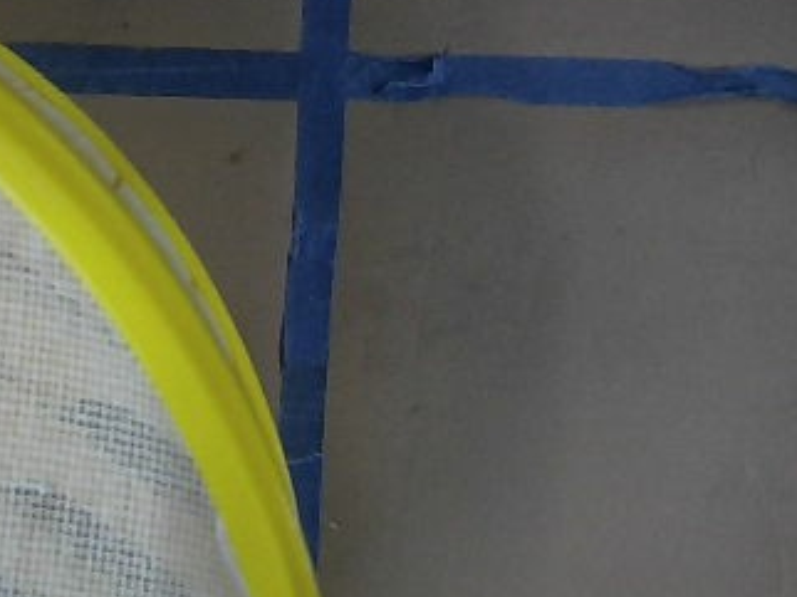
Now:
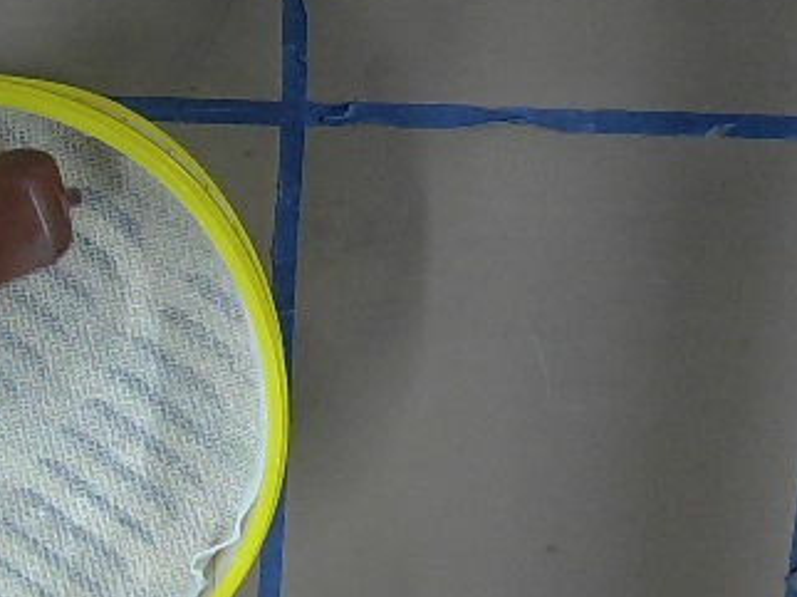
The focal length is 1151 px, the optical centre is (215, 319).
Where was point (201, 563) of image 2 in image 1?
out of view
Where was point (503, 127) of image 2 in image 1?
[729, 104]
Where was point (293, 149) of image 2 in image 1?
[323, 148]
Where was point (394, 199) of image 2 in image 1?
[518, 244]
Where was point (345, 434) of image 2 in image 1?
out of view
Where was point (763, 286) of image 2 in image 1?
out of view
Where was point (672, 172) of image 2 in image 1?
out of view
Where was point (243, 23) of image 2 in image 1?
out of view
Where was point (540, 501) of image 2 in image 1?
out of view
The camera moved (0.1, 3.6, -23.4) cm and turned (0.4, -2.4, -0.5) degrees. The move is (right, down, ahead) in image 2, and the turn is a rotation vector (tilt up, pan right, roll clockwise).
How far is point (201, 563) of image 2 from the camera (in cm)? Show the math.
Match in image 1: out of view, so can't triangulate
Depth ≈ 41.1 cm
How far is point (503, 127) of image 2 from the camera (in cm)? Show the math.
Match in image 1: (729, 104)
Lens distortion: small
Corrected for the turn = (729, 104) rotated by (-0.4, 2.4, 0.5) degrees = (789, 113)
Parallax in x = 789 − 503 = 286 px
Pixels from centre = 789 − 215 = 574 px
Depth = (focal length × move right − pixels from centre × move ahead) ÷ parallax = (1151 × 0.1 − 574 × (-23.4)) ÷ 286 = (115.1 − (-13431.6)) ÷ 286 = 13546.7 ÷ 286 = 47.4 cm
